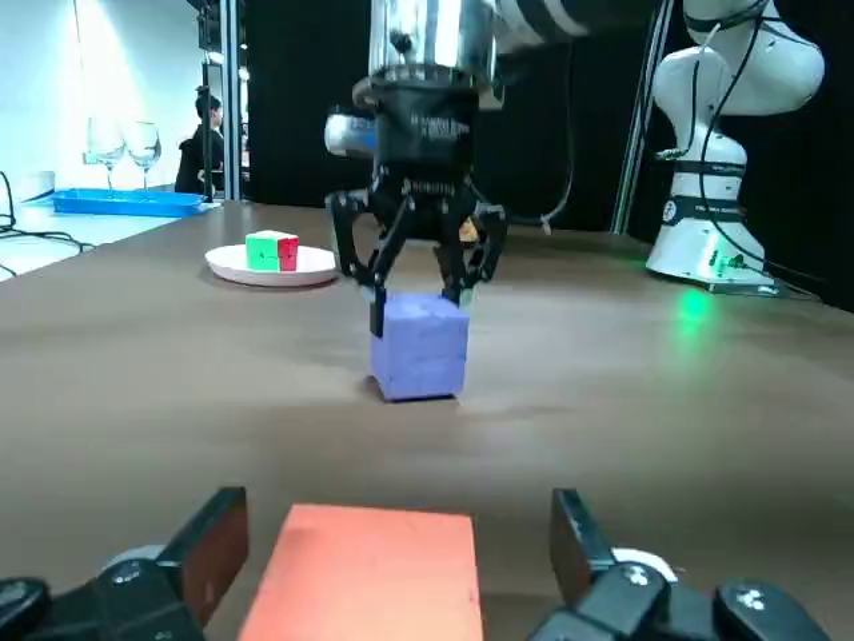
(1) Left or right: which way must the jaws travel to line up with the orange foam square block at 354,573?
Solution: Left.
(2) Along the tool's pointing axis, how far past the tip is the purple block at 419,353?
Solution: 0.216 meters.
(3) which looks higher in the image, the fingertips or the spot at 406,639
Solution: The fingertips.
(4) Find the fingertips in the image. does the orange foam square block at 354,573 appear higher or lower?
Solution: Lower.
